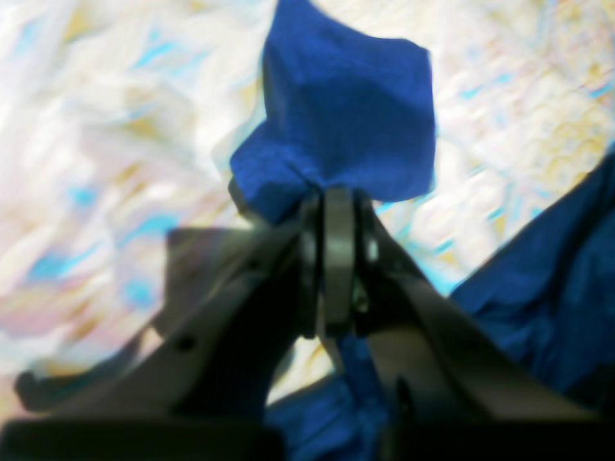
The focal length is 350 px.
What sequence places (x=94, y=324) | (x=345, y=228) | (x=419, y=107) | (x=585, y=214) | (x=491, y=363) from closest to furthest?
(x=491, y=363) → (x=345, y=228) → (x=94, y=324) → (x=419, y=107) → (x=585, y=214)

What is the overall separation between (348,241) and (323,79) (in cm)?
12.5

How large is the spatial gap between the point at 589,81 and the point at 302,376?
13.72 inches

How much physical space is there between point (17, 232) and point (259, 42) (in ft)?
0.451

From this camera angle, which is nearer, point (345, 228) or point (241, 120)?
point (345, 228)

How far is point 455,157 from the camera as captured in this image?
0.765 feet

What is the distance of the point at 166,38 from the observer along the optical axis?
0.167 m

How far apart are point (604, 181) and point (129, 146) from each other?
35.1cm

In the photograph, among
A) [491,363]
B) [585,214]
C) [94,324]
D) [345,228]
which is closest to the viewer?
[491,363]

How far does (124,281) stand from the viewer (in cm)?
15.7

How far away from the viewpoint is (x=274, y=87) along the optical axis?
181 mm

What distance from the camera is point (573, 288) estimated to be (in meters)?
0.235

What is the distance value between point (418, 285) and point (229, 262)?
0.114 m

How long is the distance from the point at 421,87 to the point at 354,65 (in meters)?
0.043

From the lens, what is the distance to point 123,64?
160 mm

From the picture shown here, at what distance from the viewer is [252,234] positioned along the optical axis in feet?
0.582

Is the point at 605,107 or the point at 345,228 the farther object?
the point at 605,107

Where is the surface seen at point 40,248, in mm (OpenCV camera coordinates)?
(-106, 7, 146)

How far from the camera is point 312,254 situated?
95 millimetres

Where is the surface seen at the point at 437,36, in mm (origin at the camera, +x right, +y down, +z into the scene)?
(89, -133, 231)

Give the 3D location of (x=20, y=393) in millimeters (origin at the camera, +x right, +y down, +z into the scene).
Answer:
(-111, 63, 142)

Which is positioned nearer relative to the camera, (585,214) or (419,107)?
(419,107)

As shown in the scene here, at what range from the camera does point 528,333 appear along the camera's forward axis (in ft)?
0.722
